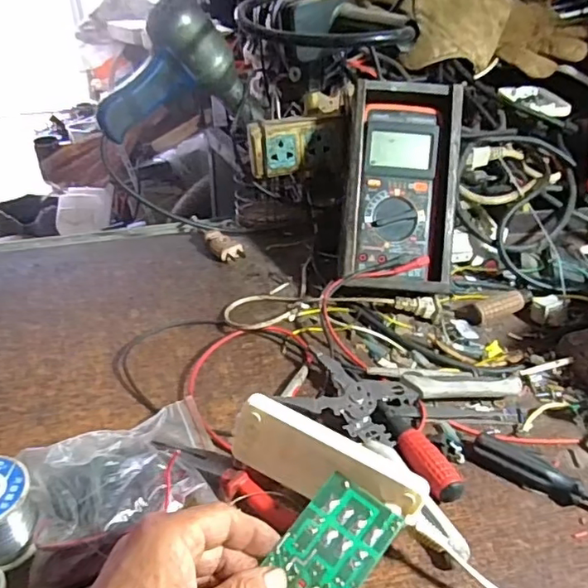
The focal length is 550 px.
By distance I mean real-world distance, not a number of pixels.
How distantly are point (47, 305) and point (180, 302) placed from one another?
0.133m

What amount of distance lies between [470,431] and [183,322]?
28.1 cm

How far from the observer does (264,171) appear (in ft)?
2.017

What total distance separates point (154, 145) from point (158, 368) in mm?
1870

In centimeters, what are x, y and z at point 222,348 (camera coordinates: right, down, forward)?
(-6.6, 5.0, 50.8)

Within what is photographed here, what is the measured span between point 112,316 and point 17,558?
0.844ft

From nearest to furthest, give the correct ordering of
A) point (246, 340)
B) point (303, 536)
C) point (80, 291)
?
point (303, 536) → point (246, 340) → point (80, 291)

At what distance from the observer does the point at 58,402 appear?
1.460ft

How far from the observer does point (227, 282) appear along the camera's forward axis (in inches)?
23.65

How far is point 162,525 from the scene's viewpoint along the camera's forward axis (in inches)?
10.66

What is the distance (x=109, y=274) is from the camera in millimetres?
603

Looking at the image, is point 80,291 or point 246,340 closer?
point 246,340

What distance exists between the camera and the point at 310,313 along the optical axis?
0.557 m

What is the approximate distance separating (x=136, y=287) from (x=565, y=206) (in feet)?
1.585

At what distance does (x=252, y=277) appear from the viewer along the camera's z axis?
61.1cm

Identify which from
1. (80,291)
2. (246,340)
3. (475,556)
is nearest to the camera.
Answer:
(475,556)

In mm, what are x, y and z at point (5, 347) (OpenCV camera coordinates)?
(-266, 49, 497)

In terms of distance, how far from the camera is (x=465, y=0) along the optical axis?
28.84 inches

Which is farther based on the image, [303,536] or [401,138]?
[401,138]

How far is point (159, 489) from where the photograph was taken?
358 mm

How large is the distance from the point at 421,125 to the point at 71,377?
0.416m

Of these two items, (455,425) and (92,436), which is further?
(455,425)

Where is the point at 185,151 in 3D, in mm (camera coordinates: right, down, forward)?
(-363, -475, 1871)
